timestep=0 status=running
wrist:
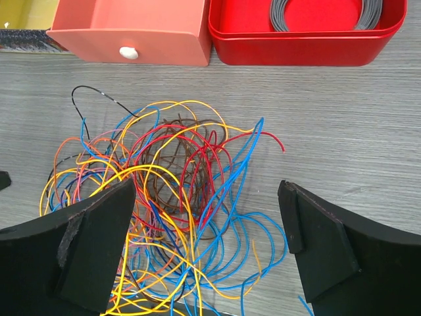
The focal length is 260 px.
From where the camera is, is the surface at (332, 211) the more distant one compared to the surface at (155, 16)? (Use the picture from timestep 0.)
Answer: No
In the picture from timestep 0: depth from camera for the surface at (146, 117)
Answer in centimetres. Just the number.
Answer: 32.6
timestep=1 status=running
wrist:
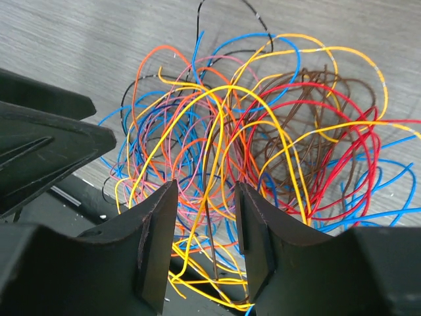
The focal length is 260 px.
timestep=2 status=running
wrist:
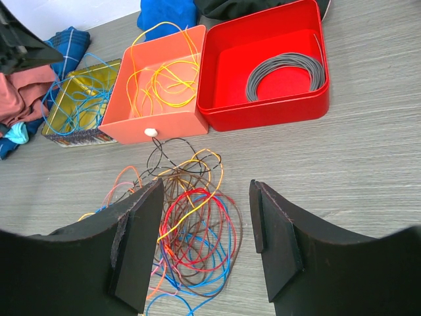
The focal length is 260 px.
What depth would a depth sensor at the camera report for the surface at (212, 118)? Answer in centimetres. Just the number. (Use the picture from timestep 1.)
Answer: 25.3
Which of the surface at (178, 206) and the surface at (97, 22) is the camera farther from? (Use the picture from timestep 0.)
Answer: surface at (97, 22)
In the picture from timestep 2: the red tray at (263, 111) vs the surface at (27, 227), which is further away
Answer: surface at (27, 227)
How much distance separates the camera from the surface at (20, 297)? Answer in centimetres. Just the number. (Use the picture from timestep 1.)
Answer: 3.4
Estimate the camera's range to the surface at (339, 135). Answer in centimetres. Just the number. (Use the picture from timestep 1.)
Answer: 21.7
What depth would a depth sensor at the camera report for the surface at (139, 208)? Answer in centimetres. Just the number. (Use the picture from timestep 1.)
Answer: 10.0
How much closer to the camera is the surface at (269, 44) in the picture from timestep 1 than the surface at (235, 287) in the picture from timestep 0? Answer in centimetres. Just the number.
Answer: 3.6
